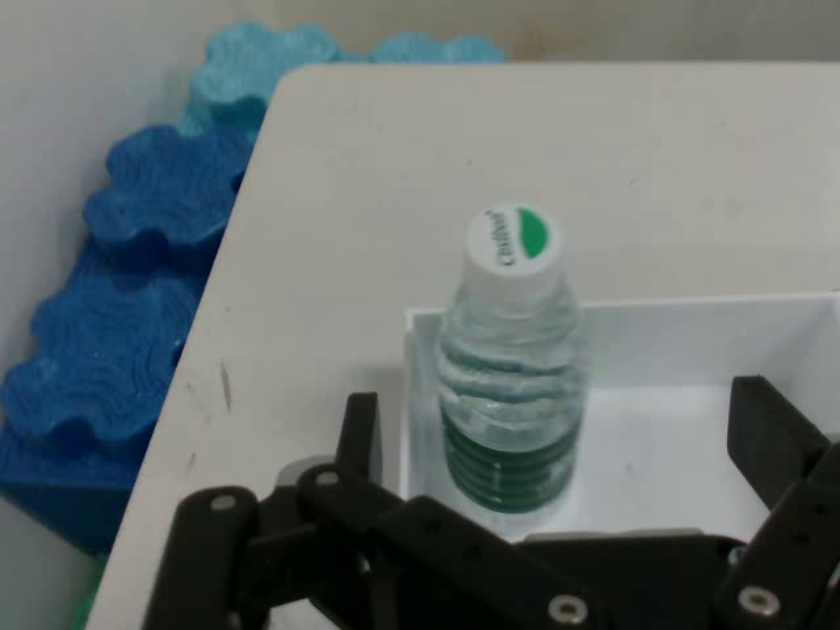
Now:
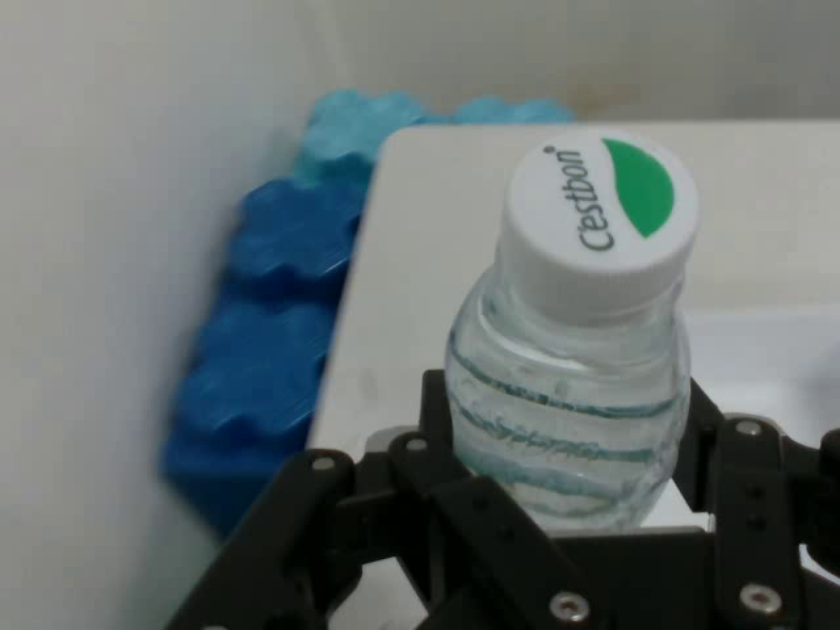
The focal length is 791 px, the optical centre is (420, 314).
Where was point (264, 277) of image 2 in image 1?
[125, 244]
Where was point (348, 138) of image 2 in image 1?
[247, 79]
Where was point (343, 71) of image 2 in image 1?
[255, 2]
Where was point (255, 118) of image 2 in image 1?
[129, 53]
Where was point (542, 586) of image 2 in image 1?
on the gripper
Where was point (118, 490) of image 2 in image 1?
out of view
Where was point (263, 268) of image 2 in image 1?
[124, 233]
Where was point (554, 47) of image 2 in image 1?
out of view
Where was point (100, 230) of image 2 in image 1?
out of view
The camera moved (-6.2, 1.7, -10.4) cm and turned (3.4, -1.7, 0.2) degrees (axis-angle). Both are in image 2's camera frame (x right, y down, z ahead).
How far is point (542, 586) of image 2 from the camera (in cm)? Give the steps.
Match in image 1: it moves with the camera, so can't triangulate
Estimated depth ~ 9.6 cm
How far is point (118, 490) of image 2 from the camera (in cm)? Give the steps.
Match in image 1: out of view, so can't triangulate
Estimated depth ~ 59.1 cm
